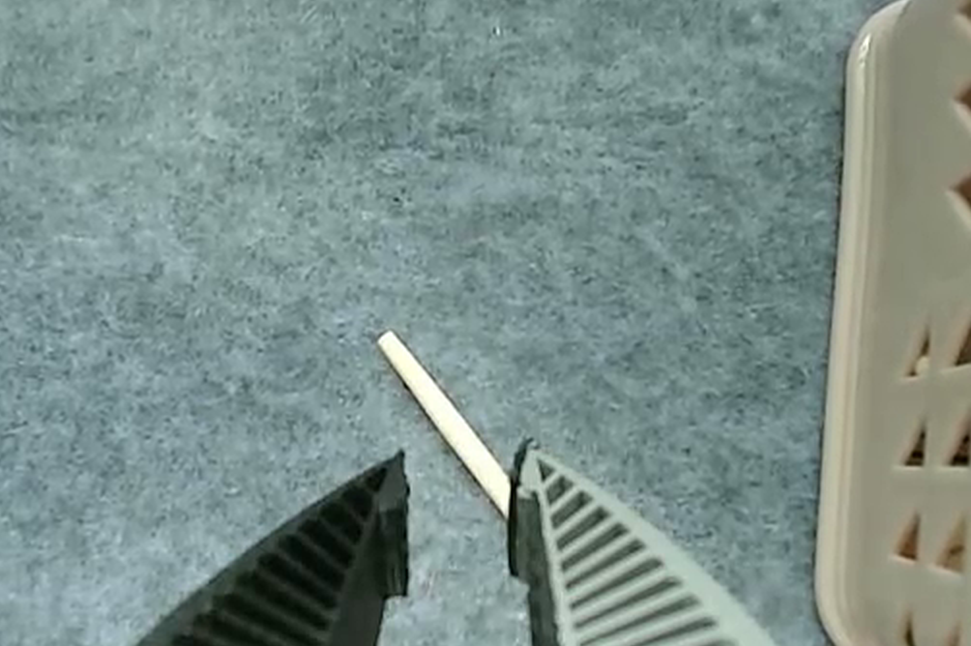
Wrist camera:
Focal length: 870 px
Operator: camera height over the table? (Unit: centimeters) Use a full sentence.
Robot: The camera is 18.5 centimetres above the table.
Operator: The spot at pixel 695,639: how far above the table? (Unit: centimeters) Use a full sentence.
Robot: Measured up from the table, the spot at pixel 695,639 is at 9.6 centimetres.
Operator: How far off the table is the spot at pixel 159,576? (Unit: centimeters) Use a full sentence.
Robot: The spot at pixel 159,576 is 0.0 centimetres above the table.
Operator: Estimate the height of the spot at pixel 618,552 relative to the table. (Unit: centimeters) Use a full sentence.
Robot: Measured up from the table, the spot at pixel 618,552 is at 8.2 centimetres.
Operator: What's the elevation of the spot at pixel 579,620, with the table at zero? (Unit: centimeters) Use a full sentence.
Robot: The spot at pixel 579,620 is 9.3 centimetres above the table.
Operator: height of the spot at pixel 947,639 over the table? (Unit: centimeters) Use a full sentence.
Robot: The spot at pixel 947,639 is 4.9 centimetres above the table.
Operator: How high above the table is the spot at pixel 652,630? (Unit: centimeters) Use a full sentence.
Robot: Measured up from the table, the spot at pixel 652,630 is at 9.5 centimetres.
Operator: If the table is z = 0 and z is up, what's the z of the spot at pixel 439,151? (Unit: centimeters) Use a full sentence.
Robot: Relative to the table, the height of the spot at pixel 439,151 is 0.0 centimetres.
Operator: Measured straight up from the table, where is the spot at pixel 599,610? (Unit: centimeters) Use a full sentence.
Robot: Measured up from the table, the spot at pixel 599,610 is at 9.2 centimetres.
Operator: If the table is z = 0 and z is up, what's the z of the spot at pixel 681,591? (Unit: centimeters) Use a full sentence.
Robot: Measured up from the table, the spot at pixel 681,591 is at 9.0 centimetres.
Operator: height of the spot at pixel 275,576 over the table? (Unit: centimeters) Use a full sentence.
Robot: Measured up from the table, the spot at pixel 275,576 is at 8.2 centimetres.
